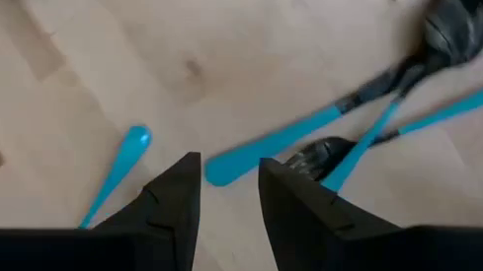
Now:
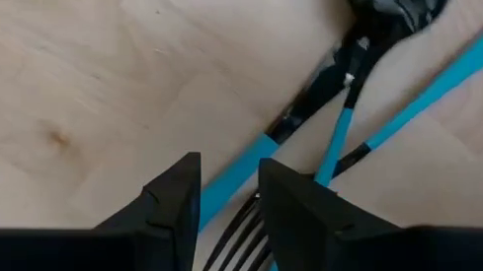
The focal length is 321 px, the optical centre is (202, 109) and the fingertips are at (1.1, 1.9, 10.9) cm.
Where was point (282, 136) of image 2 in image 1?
[344, 110]
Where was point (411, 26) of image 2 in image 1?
[452, 63]
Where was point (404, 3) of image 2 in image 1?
[453, 49]
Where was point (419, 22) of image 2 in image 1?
[458, 62]
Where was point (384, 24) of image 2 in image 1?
[436, 57]
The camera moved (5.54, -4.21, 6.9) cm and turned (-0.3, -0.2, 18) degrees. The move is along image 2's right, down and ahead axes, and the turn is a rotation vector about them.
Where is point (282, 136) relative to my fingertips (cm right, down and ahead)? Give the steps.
In image 1: (344, 110)
Lens distortion: small
With the camera's turn undone = (344, 110) rotated by (0.3, 0.2, -18) degrees = (338, 64)
Parallax in y = 64 - 136 = -72 px
Pixels from centre = 64 - 109 = -45 px
Depth = (focal length * move down - pixels from centre * move ahead) / parallax = (321 * (-4.21) - (-45) * 6.9) / (-72) = (-1351.41 - (-310.5)) / (-72) = -1040.91 / (-72) = 14.5 cm
Right of the camera = (x - centre x) * depth / focal length = (282 - 202) * 14.5 / 321 = 3.6 cm
Down from the camera = (y - centre y) * depth / focal length = (136 - 109) * 14.5 / 321 = 1.2 cm
From the fingertips = (right, down, depth) - fingertips = (3.6, 1.2, 14.5) - (1.1, 1.9, 10.9) = (2.5, -0.7, 3.6) cm
Would the fingertips close on that exact spot? no
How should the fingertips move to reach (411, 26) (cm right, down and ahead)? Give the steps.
In image 1: (452, 63)
Lens distortion: small
With the camera's turn undone = (452, 63) rotated by (0.3, 0.2, -18) degrees = (427, -14)
Parallax in y = -14 - 26 = -40 px
Pixels from centre = -14 - 109 = -123 px
Depth = (focal length * move down - pixels from centre * move ahead) / parallax = (321 * (-4.21) - (-123) * 6.9) / (-40) = (-1351.41 - (-848.7)) / (-40) = -502.71 / (-40) = 12.6 cm
Right of the camera = (x - centre x) * depth / focal length = (411 - 202) * 12.6 / 321 = 8.2 cm
Down from the camera = (y - centre y) * depth / focal length = (26 - 109) * 12.6 / 321 = -3.3 cm
From the fingertips = (right, down, depth) - fingertips = (8.2, -3.3, 12.6) - (1.1, 1.9, 10.9) = (7.1, -5.2, 1.7) cm
Would the fingertips close on that exact spot? no
